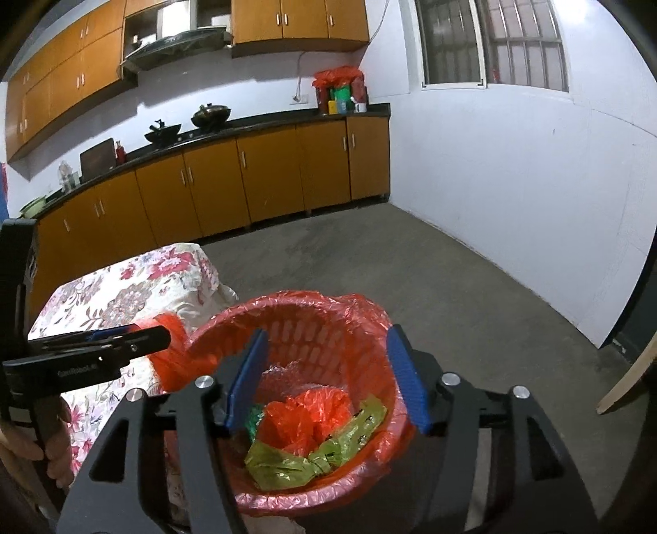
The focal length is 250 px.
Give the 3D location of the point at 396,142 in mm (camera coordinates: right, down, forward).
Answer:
(535, -971, 1763)

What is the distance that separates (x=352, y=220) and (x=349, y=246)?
15.57 inches

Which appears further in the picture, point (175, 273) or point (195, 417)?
point (175, 273)

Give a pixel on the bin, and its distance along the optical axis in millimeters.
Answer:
[329,325], 347 millimeters

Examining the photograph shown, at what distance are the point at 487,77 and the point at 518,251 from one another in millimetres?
977

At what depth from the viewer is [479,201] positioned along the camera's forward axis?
121.7 cm

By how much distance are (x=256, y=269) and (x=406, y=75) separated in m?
1.680

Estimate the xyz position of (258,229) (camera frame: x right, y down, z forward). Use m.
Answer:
(-0.528, -0.288, 1.876)

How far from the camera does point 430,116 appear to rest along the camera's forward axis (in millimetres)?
1333

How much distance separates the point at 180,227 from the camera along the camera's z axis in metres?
1.593

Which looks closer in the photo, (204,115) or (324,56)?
(204,115)

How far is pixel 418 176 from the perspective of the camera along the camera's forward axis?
1.661m

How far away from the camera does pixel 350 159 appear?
1.819 meters

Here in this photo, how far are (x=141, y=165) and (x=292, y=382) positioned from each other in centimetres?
173.2

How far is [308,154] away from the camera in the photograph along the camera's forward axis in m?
1.690

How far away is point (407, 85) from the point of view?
4.563 feet

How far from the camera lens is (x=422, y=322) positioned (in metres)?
0.962
